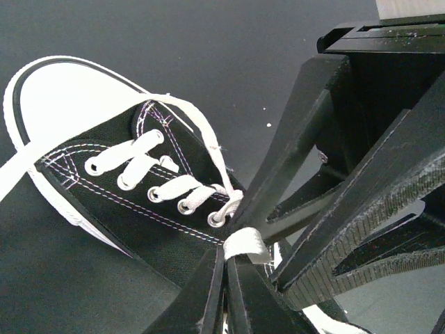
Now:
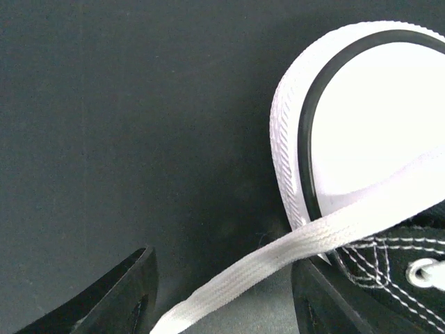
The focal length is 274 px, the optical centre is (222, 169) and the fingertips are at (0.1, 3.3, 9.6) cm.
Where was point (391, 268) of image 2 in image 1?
[76, 168]
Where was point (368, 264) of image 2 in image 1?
[64, 169]
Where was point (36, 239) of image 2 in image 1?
out of view
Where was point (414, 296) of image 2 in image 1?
[96, 184]
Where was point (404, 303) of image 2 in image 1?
[91, 189]
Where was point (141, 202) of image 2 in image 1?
out of view
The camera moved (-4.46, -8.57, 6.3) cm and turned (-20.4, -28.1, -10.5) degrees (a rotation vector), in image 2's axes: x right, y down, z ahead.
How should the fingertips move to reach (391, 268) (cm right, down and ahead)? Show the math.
In image 1: (76, 168)
Lens distortion: small
Corrected for the turn = (76, 168) rotated by (20.4, 28.1, 10.5) degrees = (229, 57)
Disparity in y = 57 − 268 = -211 px
Pixels from centre = 57 − 169 = -112 px
Depth = (focal length × move down − pixels from centre × move ahead) / disparity = (274 × (-8.57) − (-112) × 6.3) / (-211) = (-2348.18 − (-705.6)) / (-211) = -1642.58 / (-211) = 7.8 cm
Right of the camera = (x − centre x) × depth / focal length = (391 − 222) × 7.8 / 274 = 4.8 cm
Down from the camera = (y − centre y) × depth / focal length = (268 − 169) × 7.8 / 274 = 2.8 cm
Offset = (right, down, depth) − fingertips = (4.8, 2.8, 7.8) − (0.1, 3.3, 9.6) = (4.7, -0.5, -1.8) cm
Between the fingers? maybe
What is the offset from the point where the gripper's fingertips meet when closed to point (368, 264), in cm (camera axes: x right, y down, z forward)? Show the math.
In image 1: (64, 169)
Lens distortion: small
Corrected for the turn = (64, 169) rotated by (20.4, 28.1, 10.5) degrees = (219, 57)
Disparity in y = 57 − 264 = -207 px
Pixels from centre = 57 − 169 = -112 px
Depth = (focal length × move down − pixels from centre × move ahead) / disparity = (274 × (-8.57) − (-112) × 6.3) / (-207) = (-2348.18 − (-705.6)) / (-207) = -1642.58 / (-207) = 7.9 cm
Right of the camera = (x − centre x) × depth / focal length = (368 − 222) × 7.9 / 274 = 4.2 cm
Down from the camera = (y − centre y) × depth / focal length = (264 − 169) × 7.9 / 274 = 2.7 cm
Offset = (right, down, depth) − fingertips = (4.2, 2.7, 7.9) − (0.1, 3.3, 9.6) = (4.1, -0.6, -1.7) cm
Between the fingers? maybe
